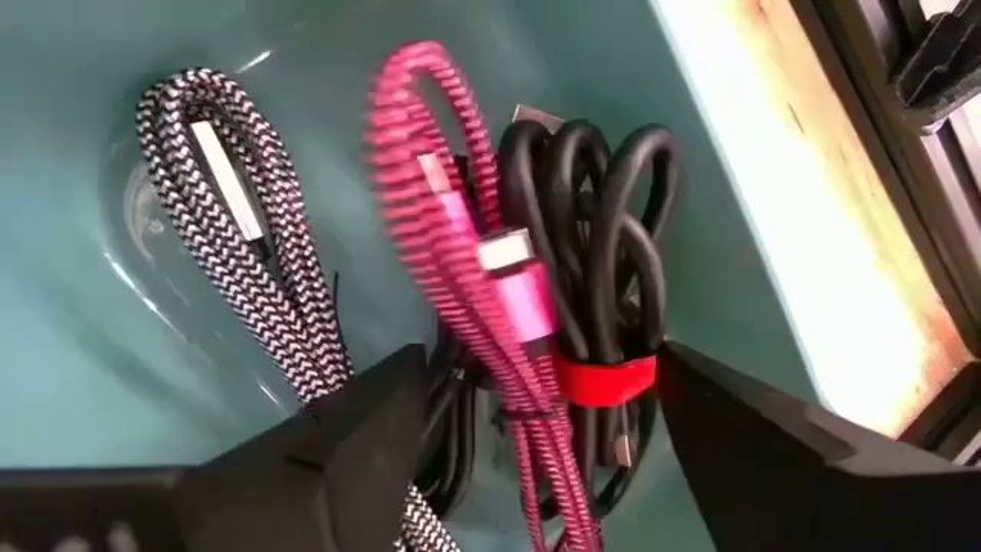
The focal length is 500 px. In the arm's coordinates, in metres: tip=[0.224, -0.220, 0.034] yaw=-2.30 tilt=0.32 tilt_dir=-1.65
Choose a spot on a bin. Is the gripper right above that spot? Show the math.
Bin: at (141, 384)
Where the gripper would land: (548, 360)
Error right in the image ≈ -0.096 m
Error up in the image ≈ -0.014 m
Image right, in the arm's axes = (cos(yaw), sin(yaw)) = (cos(-2.30), sin(-2.30)) = (-0.666, -0.746)
Image up, in the arm's axes = (-sin(yaw), cos(yaw)) = (0.746, -0.666)
Move = error right * image right + error up * image up = -0.096 * (-0.666, -0.746) + (-0.014) * (0.746, -0.666) = (0.053, 0.081) m
New position = tip + move = (0.224, -0.220) + (0.053, 0.081) = (0.277, -0.139) m
Length of the move = sqrt(0.053^2 + 0.081^2) = 0.097 m
Lined up (within 0.02 m)? 0.097 >= 0.02, so no
